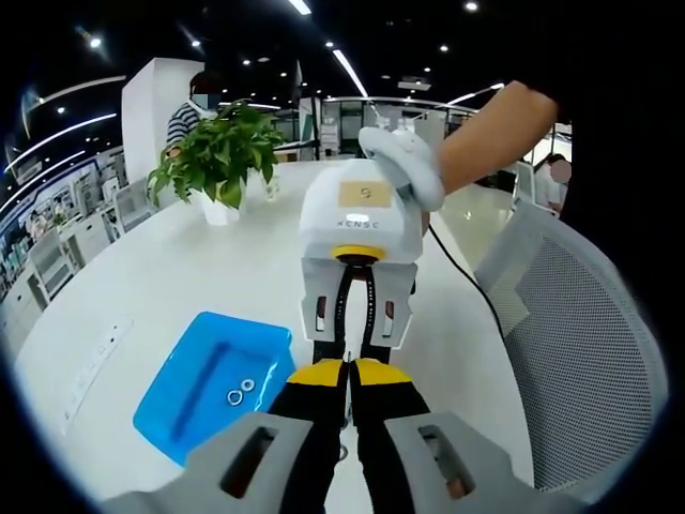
> closest to cam between the point at (196, 335) and the point at (478, 266)?
The point at (196, 335) is in front.
> From this vantage point, how far off is the container at (182, 407)? Answer in inches.
I'd say 6.0 inches.
> The point at (473, 369) is how far from the camera? Answer in inches.
8.2 inches, roughly.
